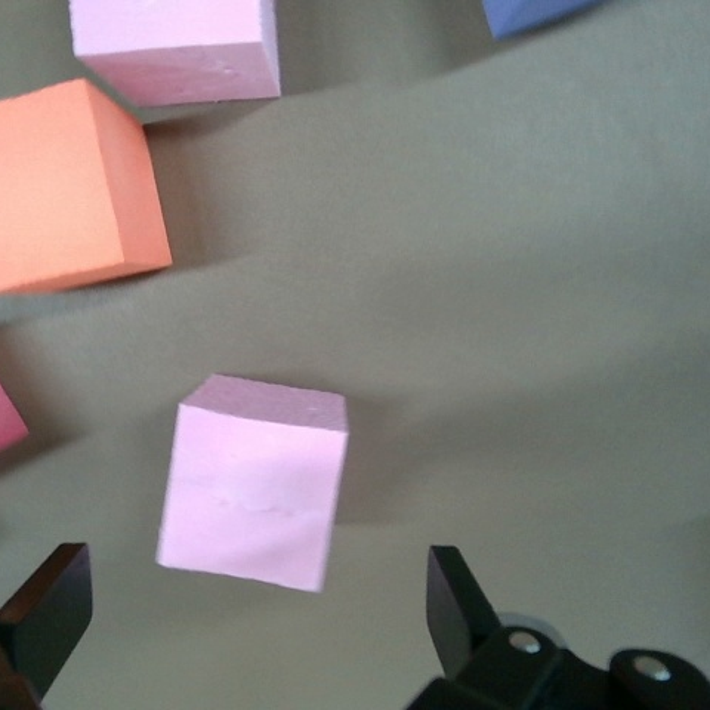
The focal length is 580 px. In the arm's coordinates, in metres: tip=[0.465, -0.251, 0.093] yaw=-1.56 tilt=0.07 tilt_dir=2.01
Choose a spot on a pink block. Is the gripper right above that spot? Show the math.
Pink block: at (258, 454)
Where the gripper would land: (273, 520)
Offset right in the picture ~ -0.005 m
Offset up in the picture ~ 0.024 m
Picture right, in the arm's axes = (cos(yaw), sin(yaw)) = (cos(-1.56), sin(-1.56)) = (0.011, -1.000)
Picture up, in the arm's axes = (-sin(yaw), cos(yaw)) = (1.000, 0.011)
Move = offset right * picture right + offset up * picture up = -0.005 * (0.011, -1.000) + 0.024 * (1.000, 0.011) = (0.024, 0.005) m
New position = tip + move = (0.465, -0.251) + (0.024, 0.005) = (0.489, -0.246) m
Length of the move = sqrt(0.024**2 + 0.005**2) = 0.025 m
Lined up (within 0.02 m)? 0.025 >= 0.02, so no
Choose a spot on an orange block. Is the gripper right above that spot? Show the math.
Orange block: at (45, 176)
Where the gripper would land: (273, 520)
Offset right in the picture ~ -0.075 m
Offset up in the picture ~ 0.122 m
Picture right, in the arm's axes = (cos(yaw), sin(yaw)) = (cos(-1.56), sin(-1.56)) = (0.011, -1.000)
Picture up, in the arm's axes = (-sin(yaw), cos(yaw)) = (1.000, 0.011)
Move = offset right * picture right + offset up * picture up = -0.075 * (0.011, -1.000) + 0.122 * (1.000, 0.011) = (0.121, 0.076) m
New position = tip + move = (0.465, -0.251) + (0.121, 0.076) = (0.586, -0.175) m
Length of the move = sqrt(0.121**2 + 0.076**2) = 0.143 m
Lined up (within 0.02 m)? 0.143 >= 0.02, so no
